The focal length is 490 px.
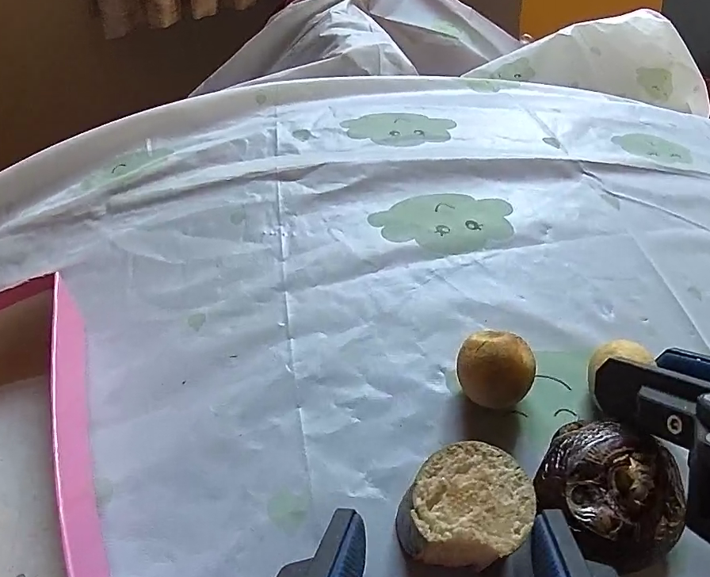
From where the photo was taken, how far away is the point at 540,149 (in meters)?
0.272

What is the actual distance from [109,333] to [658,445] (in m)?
0.199

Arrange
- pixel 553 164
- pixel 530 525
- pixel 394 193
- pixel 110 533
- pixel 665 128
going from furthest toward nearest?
pixel 665 128 → pixel 553 164 → pixel 394 193 → pixel 110 533 → pixel 530 525

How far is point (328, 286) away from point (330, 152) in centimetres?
10.2

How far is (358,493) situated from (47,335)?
13.7 cm

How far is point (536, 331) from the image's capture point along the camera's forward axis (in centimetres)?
17.3

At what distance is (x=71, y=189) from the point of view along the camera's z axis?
253 millimetres

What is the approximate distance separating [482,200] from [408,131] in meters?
0.078

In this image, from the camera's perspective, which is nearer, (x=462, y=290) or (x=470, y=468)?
(x=470, y=468)

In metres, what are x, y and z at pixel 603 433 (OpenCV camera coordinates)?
(0.068, 0.039, 0.117)

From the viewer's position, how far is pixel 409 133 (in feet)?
0.915

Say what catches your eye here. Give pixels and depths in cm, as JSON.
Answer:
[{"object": "cloth-covered table", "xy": [427, 219], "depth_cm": 22.0}, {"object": "pink-rimmed white tray", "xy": [76, 410], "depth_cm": 14.3}]

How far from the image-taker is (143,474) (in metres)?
0.138

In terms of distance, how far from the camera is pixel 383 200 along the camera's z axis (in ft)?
0.756

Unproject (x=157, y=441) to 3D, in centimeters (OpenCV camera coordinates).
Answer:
(-6.7, 4.6, 14.6)

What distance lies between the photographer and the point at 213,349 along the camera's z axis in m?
0.172

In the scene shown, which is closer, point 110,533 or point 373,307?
point 110,533

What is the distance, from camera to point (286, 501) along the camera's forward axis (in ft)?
0.428
